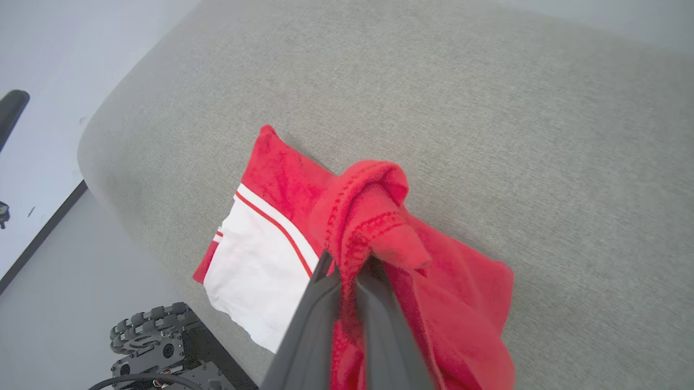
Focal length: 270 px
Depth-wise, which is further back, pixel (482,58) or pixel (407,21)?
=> Looks like pixel (407,21).
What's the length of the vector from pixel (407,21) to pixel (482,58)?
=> ~11.0 cm
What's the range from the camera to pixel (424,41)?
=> Close to 30.4 cm.
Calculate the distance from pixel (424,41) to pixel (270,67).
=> Around 19.3 cm, point to point.
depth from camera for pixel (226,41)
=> The camera is 40.0 cm from pixel (226,41).
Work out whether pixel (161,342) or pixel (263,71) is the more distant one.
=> pixel (161,342)
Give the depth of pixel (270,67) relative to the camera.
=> Around 34.7 cm.
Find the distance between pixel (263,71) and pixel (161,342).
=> approx 48.8 cm
